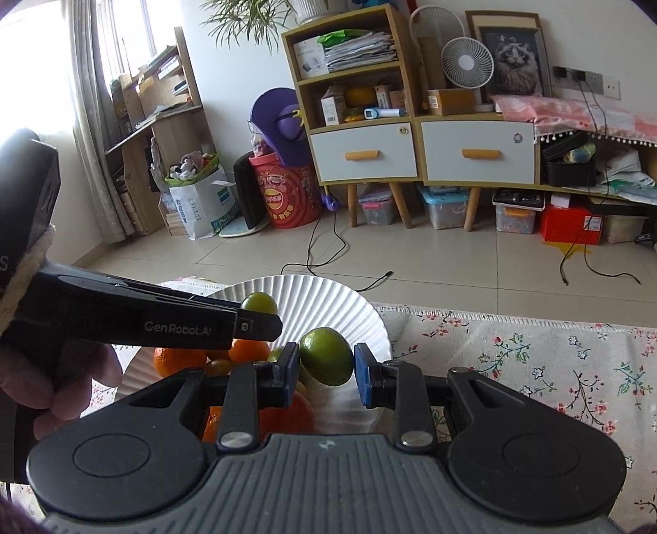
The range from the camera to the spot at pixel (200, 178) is 133 cm.
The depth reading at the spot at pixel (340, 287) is 23 cm.
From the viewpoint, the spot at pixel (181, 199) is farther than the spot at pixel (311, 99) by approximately 43 cm.
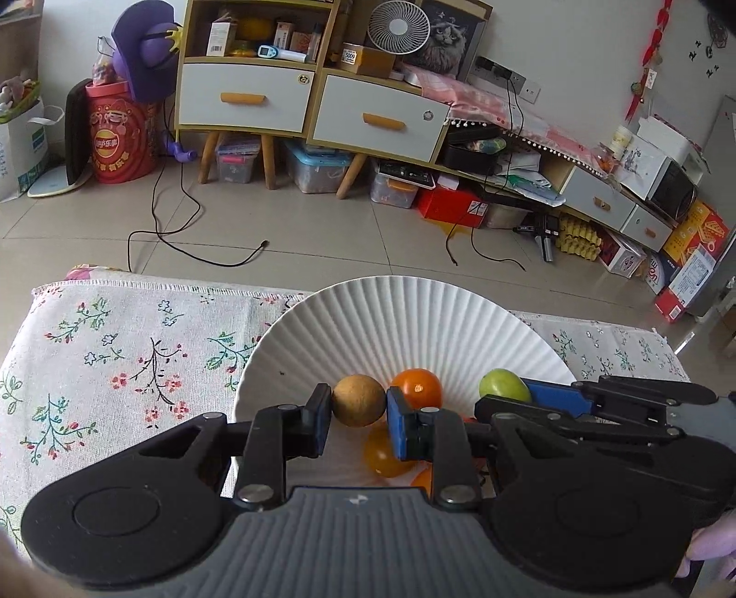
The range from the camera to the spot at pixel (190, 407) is 16 cm.
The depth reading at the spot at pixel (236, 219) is 84 cm.
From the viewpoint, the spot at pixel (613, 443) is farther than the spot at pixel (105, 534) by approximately 6 cm.
